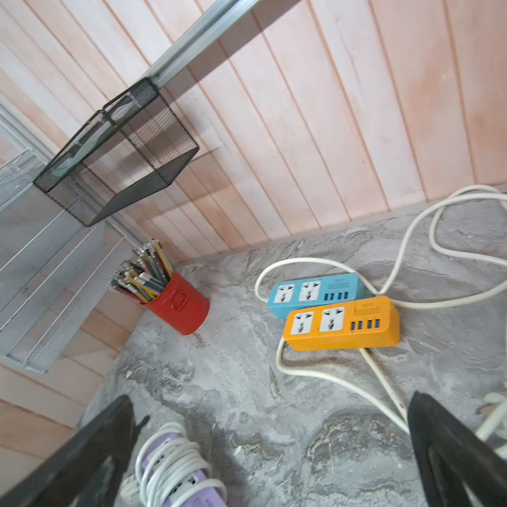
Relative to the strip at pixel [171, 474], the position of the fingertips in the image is higher.
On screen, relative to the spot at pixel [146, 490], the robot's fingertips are higher.
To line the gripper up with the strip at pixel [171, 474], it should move 127 millimetres left and 292 millimetres down.
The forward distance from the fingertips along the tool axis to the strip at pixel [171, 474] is 131 millimetres.
